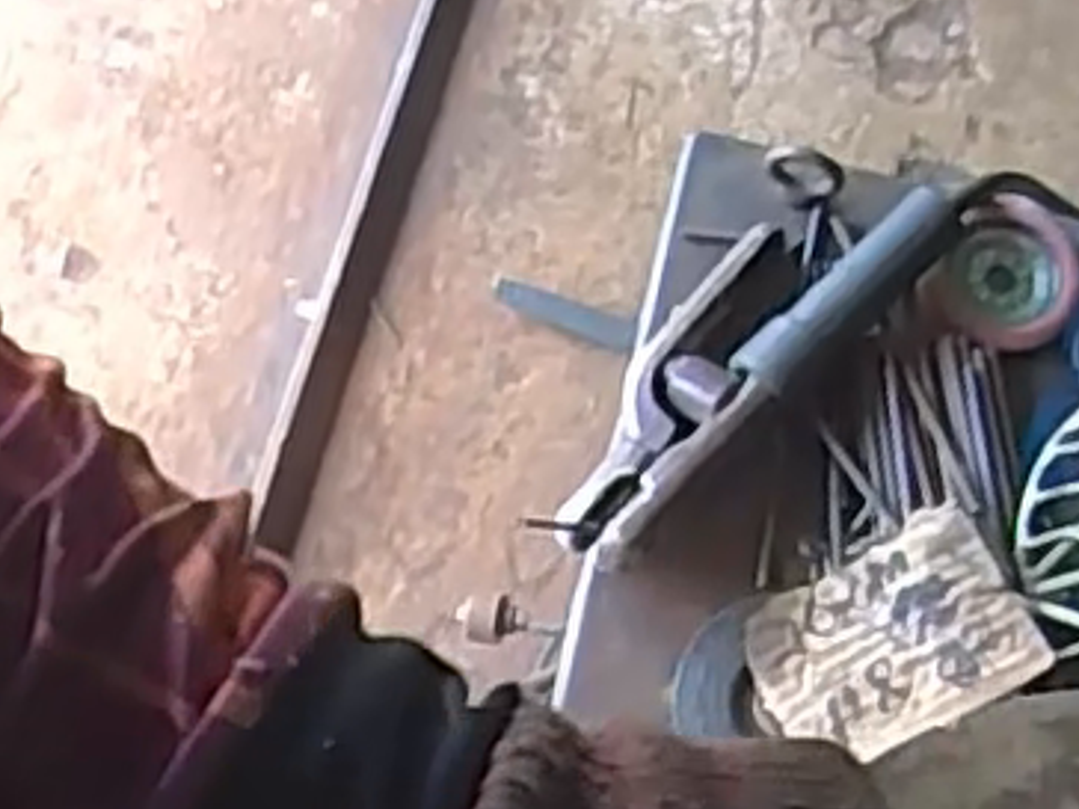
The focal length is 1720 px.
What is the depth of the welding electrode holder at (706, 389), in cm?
80.2
